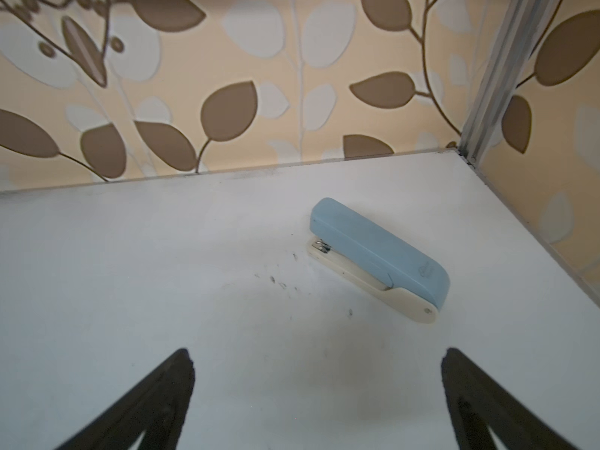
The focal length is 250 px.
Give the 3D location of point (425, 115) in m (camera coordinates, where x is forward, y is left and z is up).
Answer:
(0.428, -0.224, 0.183)

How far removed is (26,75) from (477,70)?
2.173ft

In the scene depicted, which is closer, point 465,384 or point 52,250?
point 465,384

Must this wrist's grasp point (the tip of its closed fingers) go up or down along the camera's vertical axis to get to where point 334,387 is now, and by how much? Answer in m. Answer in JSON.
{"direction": "down", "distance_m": 0.078}

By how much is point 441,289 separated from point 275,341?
158 millimetres

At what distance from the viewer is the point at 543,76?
327 mm

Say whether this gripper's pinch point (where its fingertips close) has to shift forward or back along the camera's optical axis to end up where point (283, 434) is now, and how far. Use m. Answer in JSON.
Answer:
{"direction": "forward", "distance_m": 0.099}

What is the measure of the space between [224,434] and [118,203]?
35.5cm

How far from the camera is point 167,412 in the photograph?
0.284 feet

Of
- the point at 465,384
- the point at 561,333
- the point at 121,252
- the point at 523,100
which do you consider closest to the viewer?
the point at 465,384

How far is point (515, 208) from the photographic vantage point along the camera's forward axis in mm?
393

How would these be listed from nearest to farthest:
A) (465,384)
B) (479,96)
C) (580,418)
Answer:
(465,384)
(580,418)
(479,96)

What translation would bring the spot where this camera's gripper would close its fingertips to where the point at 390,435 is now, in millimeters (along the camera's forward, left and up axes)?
(91, -61, -98)

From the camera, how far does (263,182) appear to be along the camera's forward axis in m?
0.41

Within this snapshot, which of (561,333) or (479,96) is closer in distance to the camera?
(561,333)

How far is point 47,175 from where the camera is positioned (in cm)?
47.2

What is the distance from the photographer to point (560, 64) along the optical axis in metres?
0.30

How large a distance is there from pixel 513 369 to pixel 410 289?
103mm

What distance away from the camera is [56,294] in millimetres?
304

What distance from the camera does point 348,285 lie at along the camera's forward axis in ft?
0.89

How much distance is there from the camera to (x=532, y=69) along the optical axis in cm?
34.1

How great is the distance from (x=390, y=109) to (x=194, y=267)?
1.246ft

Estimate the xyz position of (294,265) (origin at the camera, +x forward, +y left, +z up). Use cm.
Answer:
(29.8, 0.5, -4.4)

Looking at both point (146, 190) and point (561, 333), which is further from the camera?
point (146, 190)

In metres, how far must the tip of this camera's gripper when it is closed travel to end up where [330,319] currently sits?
0.16

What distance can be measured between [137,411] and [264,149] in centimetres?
42.4

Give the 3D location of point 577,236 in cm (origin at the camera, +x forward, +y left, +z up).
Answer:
(30.1, -36.2, -1.4)
